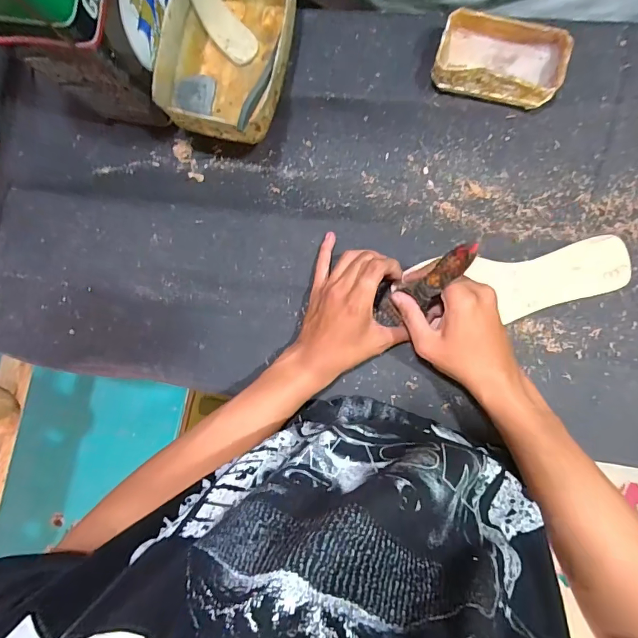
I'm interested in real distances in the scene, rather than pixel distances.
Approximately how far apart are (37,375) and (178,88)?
0.58 m

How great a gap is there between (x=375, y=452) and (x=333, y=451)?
3.4 cm

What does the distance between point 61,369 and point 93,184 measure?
240mm

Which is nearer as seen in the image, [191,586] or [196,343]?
[191,586]

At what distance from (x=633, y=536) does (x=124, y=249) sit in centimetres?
57.4

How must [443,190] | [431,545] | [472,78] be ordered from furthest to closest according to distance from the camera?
[443,190] → [472,78] → [431,545]

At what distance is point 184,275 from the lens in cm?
51.1

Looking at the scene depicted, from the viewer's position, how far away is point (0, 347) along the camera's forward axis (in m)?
0.53

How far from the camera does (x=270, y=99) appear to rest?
44.6cm

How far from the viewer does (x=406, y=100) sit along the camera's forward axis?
0.48 meters

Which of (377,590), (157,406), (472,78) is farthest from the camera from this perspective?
(157,406)

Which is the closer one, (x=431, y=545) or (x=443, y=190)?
(x=431, y=545)

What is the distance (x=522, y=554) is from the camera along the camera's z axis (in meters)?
0.33

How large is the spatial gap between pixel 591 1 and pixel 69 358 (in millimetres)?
904

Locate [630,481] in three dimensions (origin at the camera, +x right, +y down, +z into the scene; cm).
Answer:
(94.6, 49.2, 128.0)

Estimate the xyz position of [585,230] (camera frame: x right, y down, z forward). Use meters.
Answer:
(0.294, -0.097, 0.466)

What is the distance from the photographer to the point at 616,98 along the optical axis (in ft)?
1.49

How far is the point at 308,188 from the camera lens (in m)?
0.52

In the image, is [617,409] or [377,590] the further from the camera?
[617,409]

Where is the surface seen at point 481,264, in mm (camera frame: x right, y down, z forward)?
(174, -58, 452)

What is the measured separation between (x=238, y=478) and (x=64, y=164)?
0.49 metres

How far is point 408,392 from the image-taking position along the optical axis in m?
0.47

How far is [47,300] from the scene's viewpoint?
0.52 metres
